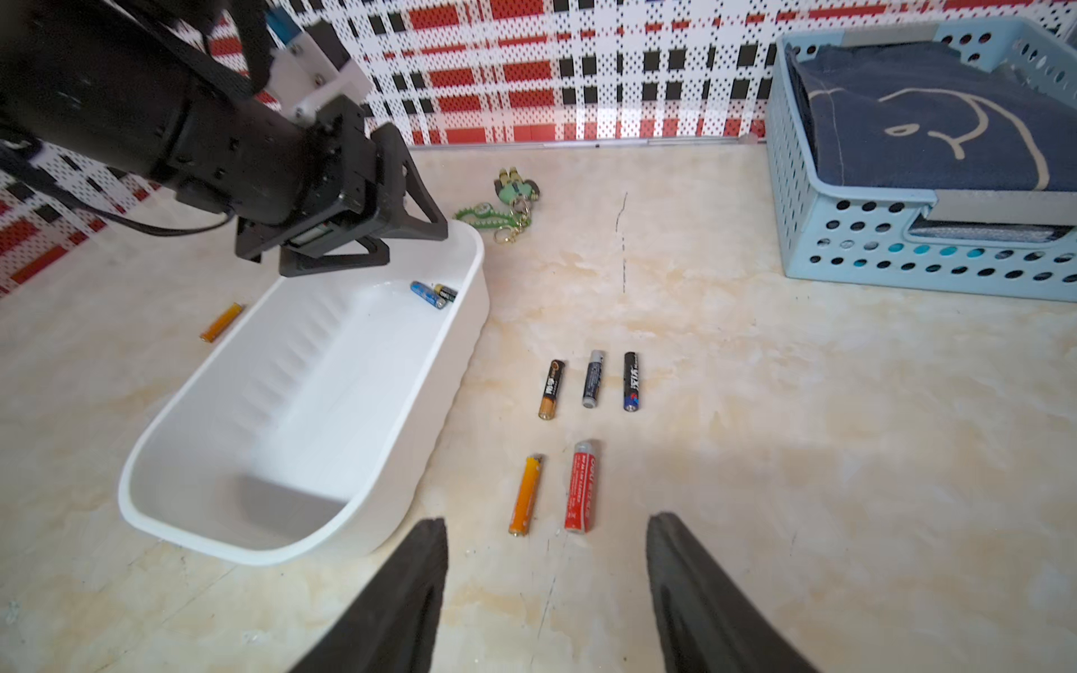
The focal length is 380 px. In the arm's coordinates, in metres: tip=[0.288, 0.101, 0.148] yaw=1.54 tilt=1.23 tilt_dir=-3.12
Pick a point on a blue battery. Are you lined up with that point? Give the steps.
Blue battery: at (424, 290)
Where the gripper would land if lowered vertically: (581, 635)
Offset right in the picture ≈ -0.129 m
Offset up in the picture ≈ 0.239 m
Picture right, in the arm's axes = (cos(yaw), sin(yaw)) = (cos(1.54), sin(1.54)) = (0.031, 1.000)
Picture up, in the arm's axes = (-sin(yaw), cos(yaw)) = (-1.000, 0.031)
Move = offset right × picture right + offset up × picture up = -0.129 × (0.031, 1.000) + 0.239 × (-1.000, 0.031) = (-0.243, -0.122) m
New position = tip + move = (0.288, 0.101) + (-0.243, -0.122) = (0.045, -0.021) m
Length of the move = √((-0.243)² + (-0.122)²) = 0.272 m
Lined up (within 0.02 m)? 0.272 ≥ 0.02, so no
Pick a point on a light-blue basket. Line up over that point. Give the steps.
Light-blue basket: at (847, 239)
Where the gripper would land if lowered vertically: (581, 635)
Offset right in the picture ≈ 0.208 m
Offset up in the picture ≈ 0.205 m
Picture right, in the arm's axes = (cos(yaw), sin(yaw)) = (cos(1.54), sin(1.54)) = (0.031, 1.000)
Picture up, in the arm's axes = (-sin(yaw), cos(yaw)) = (-1.000, 0.031)
Move = offset right × picture right + offset up × picture up = 0.208 × (0.031, 1.000) + 0.205 × (-1.000, 0.031) = (-0.199, 0.214) m
New position = tip + move = (0.288, 0.101) + (-0.199, 0.214) = (0.089, 0.315) m
Length of the move = √((-0.199)² + 0.214²) = 0.292 m
Already lined up (within 0.02 m)? 0.292 ≥ 0.02, so no
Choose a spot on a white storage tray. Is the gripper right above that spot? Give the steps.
White storage tray: at (286, 447)
Where the gripper would land if lowered vertically: (581, 635)
Offset right in the picture ≈ -0.213 m
Offset up in the picture ≈ 0.106 m
Picture right, in the arm's axes = (cos(yaw), sin(yaw)) = (cos(1.54), sin(1.54)) = (0.031, 1.000)
Picture up, in the arm's axes = (-sin(yaw), cos(yaw)) = (-1.000, 0.031)
Move = offset right × picture right + offset up × picture up = -0.213 × (0.031, 1.000) + 0.106 × (-1.000, 0.031) = (-0.113, -0.210) m
New position = tip + move = (0.288, 0.101) + (-0.113, -0.210) = (0.175, -0.109) m
Length of the move = √((-0.113)² + (-0.210)²) = 0.238 m
Lined up (within 0.02 m)? 0.238 ≥ 0.02, so no
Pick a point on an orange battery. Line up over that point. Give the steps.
Orange battery: at (529, 484)
Where the gripper would land if lowered vertically: (581, 635)
Offset right in the picture ≈ -0.027 m
Offset up in the picture ≈ 0.070 m
Picture right, in the arm's axes = (cos(yaw), sin(yaw)) = (cos(1.54), sin(1.54)) = (0.031, 1.000)
Picture up, in the arm's axes = (-sin(yaw), cos(yaw)) = (-1.000, 0.031)
Move = offset right × picture right + offset up × picture up = -0.027 × (0.031, 1.000) + 0.070 × (-1.000, 0.031) = (-0.071, -0.025) m
New position = tip + move = (0.288, 0.101) + (-0.071, -0.025) = (0.217, 0.076) m
Length of the move = √((-0.071)² + (-0.025)²) = 0.075 m
Already lined up (within 0.02 m)? 0.075 ≥ 0.02, so no
